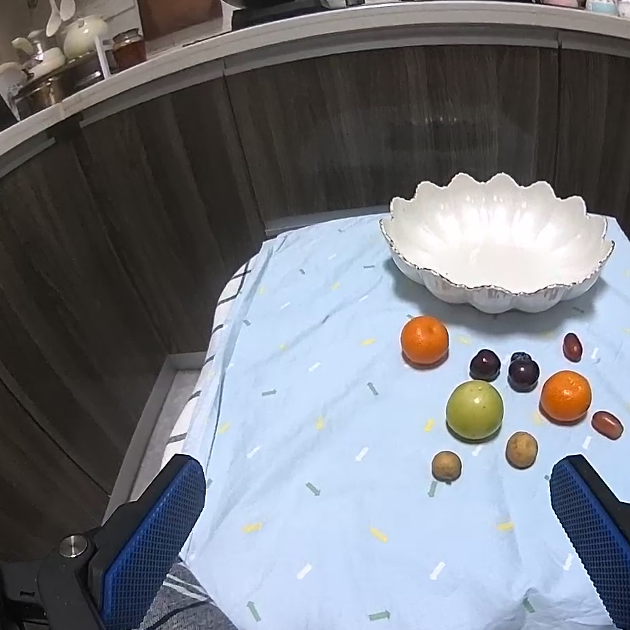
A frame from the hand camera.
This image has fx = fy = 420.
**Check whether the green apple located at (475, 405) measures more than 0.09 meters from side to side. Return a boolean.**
false

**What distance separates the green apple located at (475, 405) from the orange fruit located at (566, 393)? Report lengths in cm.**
8.2 centimeters

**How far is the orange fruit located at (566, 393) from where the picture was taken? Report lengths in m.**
0.327 meters

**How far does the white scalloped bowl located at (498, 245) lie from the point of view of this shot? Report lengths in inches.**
21.7 inches

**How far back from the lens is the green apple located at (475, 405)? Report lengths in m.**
0.323 meters

